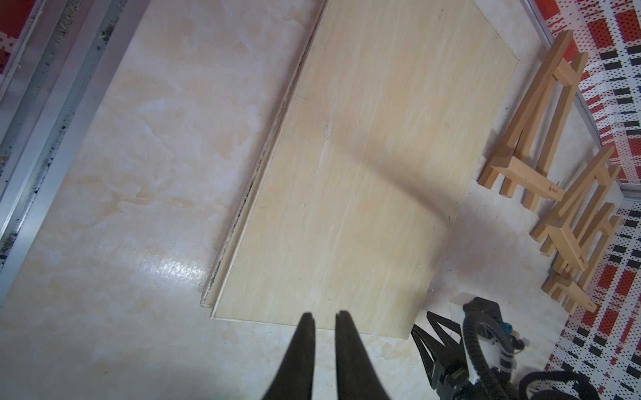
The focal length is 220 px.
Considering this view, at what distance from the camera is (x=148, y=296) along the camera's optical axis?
0.229 m

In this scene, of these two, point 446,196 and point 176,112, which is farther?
point 446,196

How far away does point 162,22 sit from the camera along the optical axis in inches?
7.71

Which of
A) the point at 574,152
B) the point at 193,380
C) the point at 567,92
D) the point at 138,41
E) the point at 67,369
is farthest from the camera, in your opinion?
the point at 574,152

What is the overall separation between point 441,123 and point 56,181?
418 millimetres

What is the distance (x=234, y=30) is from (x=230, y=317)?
0.277 m

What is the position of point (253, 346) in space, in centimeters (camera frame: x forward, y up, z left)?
(28.6, -17.7, 9.0)

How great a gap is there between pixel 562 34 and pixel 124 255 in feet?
2.242

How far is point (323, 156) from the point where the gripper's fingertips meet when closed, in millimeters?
189

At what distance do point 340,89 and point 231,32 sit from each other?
0.389 ft

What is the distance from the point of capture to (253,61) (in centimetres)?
22.9

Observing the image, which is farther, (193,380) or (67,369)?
(193,380)

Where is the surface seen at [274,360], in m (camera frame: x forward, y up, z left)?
(0.302, -0.204, 0.067)

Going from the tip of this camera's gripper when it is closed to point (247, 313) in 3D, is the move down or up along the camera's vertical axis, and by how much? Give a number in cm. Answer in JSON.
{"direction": "down", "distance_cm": 7.1}

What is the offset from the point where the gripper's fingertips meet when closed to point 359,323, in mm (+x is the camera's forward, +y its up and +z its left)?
(224, -116, -50)

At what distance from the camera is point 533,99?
1.234ft

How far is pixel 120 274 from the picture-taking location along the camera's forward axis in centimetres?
21.6

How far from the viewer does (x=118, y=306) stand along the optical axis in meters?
0.220

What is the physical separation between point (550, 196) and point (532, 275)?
23.2cm

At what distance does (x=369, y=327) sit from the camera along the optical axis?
1.076ft

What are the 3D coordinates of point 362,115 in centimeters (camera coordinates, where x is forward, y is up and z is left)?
(26.8, 9.1, -4.5)

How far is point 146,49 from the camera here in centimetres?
19.5

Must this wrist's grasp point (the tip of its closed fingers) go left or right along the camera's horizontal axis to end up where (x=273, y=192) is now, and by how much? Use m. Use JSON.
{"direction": "left", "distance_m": 0.055}

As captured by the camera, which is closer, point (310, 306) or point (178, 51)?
point (178, 51)

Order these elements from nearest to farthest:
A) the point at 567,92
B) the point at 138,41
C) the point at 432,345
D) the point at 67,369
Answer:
the point at 138,41 < the point at 67,369 < the point at 432,345 < the point at 567,92

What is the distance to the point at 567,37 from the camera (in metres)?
0.372

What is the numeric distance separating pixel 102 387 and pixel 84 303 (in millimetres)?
89
